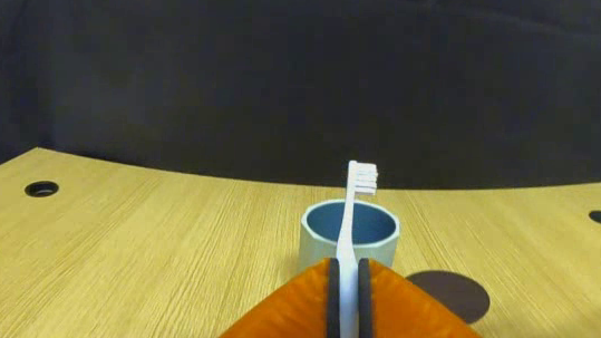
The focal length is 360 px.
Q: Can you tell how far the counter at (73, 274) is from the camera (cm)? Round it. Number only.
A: 30
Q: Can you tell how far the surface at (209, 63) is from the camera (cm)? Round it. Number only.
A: 46
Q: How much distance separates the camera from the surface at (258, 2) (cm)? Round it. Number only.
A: 41
